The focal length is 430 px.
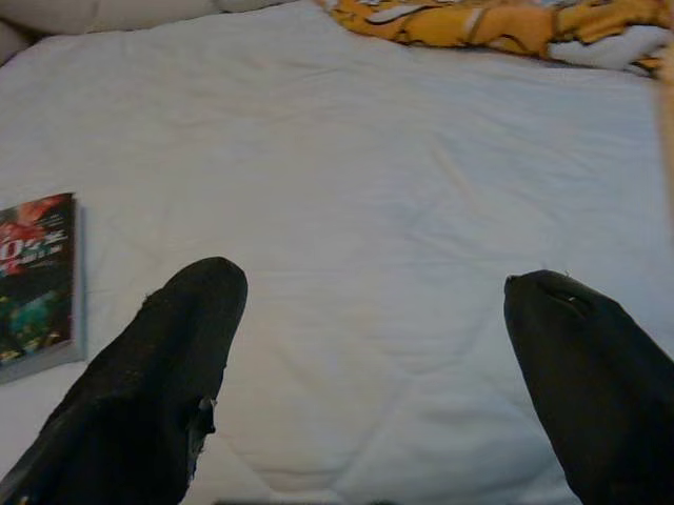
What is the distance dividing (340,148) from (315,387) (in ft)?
1.016

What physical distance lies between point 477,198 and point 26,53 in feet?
3.334

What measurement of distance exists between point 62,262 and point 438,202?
343mm

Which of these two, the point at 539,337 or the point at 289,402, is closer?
the point at 539,337

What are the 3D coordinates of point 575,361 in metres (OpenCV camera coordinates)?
(0.040, 0.018, 0.073)

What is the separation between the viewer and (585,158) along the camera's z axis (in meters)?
0.456

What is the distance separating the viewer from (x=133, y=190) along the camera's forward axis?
47.7 centimetres

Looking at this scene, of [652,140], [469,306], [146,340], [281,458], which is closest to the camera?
[146,340]

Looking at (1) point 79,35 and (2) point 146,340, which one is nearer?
(2) point 146,340

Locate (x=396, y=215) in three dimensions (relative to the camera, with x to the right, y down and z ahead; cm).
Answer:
(5.3, -3.7, 41.0)

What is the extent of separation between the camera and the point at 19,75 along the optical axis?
2.695 feet

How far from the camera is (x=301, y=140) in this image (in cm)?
53.8

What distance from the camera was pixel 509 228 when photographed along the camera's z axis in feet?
1.261

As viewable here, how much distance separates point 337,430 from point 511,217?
247 mm

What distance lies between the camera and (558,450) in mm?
79

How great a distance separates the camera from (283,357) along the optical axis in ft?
1.010

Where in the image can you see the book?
[37, 278]

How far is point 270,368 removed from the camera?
0.994 ft
